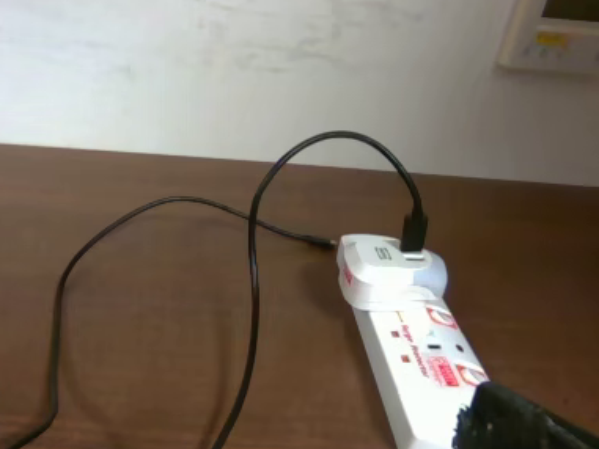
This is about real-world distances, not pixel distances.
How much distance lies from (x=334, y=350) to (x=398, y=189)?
300 millimetres

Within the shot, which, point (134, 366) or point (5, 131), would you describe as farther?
point (5, 131)

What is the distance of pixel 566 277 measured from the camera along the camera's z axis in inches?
19.75

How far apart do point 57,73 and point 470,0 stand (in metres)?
0.459

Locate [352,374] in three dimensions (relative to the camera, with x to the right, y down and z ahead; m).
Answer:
(0.034, 0.099, 0.346)

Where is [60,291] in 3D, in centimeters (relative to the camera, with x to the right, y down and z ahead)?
(-17.9, 5.0, 36.3)

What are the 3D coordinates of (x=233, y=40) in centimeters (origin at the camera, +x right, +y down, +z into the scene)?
(-7.3, -20.3, 55.2)

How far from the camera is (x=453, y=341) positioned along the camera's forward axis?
0.352 meters

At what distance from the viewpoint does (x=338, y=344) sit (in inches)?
14.55

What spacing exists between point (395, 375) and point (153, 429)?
14.5cm

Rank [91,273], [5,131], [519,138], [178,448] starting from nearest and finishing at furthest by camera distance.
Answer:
[178,448], [91,273], [5,131], [519,138]

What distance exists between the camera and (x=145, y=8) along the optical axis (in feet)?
1.708

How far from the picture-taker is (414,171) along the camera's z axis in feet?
2.197

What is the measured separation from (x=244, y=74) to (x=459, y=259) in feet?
0.986

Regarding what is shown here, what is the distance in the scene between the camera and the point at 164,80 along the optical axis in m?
0.562

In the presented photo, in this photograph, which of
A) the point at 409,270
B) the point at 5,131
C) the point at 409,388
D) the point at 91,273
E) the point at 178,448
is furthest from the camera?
the point at 5,131

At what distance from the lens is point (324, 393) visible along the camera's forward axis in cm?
32.8

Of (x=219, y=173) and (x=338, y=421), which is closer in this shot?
(x=338, y=421)

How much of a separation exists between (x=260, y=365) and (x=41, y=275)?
0.185 metres

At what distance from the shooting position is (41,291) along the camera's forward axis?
36.0 cm

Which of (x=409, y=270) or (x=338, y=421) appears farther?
(x=409, y=270)

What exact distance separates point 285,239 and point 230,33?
24.1cm

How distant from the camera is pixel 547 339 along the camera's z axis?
416mm
